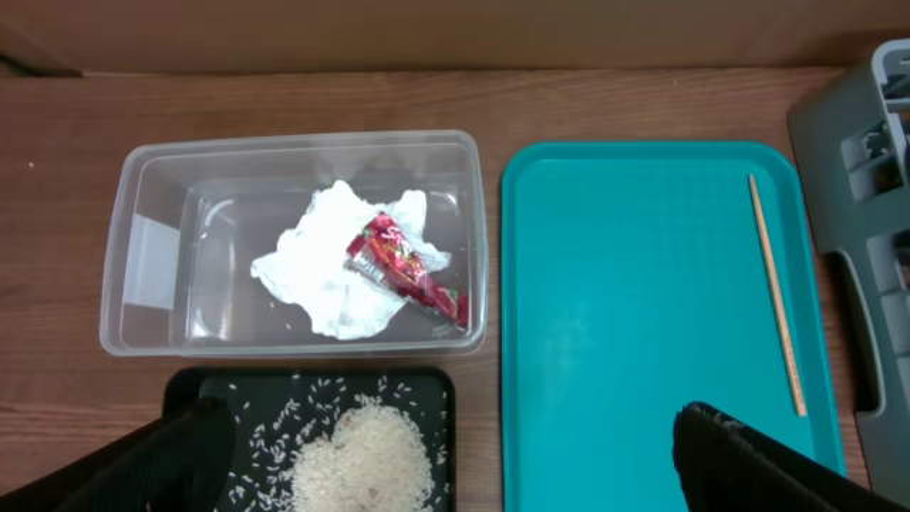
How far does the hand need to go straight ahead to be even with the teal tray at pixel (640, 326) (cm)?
31.0 cm
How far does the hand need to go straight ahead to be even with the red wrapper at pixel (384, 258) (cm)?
31.2 cm
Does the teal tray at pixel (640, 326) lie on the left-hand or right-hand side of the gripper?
right
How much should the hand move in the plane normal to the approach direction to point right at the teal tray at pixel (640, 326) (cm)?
right by 18.2 cm, down by 19.1 cm
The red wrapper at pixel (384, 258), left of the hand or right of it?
left
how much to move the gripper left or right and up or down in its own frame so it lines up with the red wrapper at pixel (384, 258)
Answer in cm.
left by 6.7 cm, down by 11.7 cm
